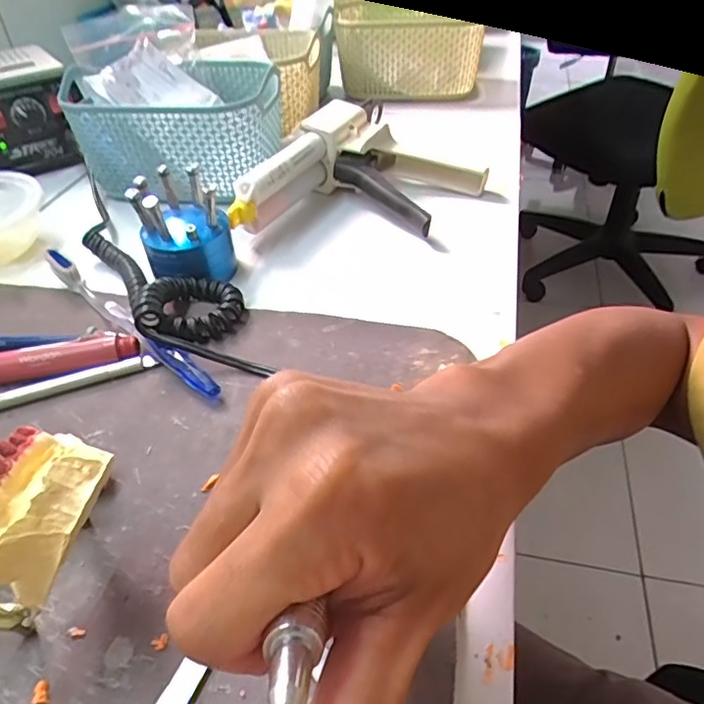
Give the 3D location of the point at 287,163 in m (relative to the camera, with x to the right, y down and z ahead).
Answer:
(-0.047, -0.138, 0.421)

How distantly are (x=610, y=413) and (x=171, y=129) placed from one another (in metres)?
0.364

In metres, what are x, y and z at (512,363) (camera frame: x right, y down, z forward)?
(0.066, 0.005, 0.237)

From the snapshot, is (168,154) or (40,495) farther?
(168,154)

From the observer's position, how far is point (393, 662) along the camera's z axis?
13.3cm

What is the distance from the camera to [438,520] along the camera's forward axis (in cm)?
14.5

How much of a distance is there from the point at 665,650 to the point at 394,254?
875mm

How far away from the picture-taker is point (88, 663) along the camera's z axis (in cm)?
21.4

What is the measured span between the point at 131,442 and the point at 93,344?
69 mm

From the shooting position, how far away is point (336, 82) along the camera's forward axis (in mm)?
678

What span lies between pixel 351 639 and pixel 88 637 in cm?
13.8

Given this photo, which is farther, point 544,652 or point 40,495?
point 544,652

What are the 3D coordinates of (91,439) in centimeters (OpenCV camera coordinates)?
(-13.4, 4.5, 29.5)

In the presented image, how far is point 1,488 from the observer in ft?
0.599

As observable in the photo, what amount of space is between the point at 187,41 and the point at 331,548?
1.630ft

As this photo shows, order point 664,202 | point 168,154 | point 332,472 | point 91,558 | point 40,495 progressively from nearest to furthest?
point 332,472 < point 40,495 < point 91,558 < point 168,154 < point 664,202

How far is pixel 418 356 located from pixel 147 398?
6.04 inches

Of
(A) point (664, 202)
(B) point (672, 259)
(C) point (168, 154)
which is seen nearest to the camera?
(C) point (168, 154)

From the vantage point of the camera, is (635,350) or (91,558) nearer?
(91,558)

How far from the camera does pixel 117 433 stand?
0.974 ft

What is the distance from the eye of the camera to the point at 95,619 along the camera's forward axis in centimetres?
22.6

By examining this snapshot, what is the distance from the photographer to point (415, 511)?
13.9 centimetres

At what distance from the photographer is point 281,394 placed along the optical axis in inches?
5.72
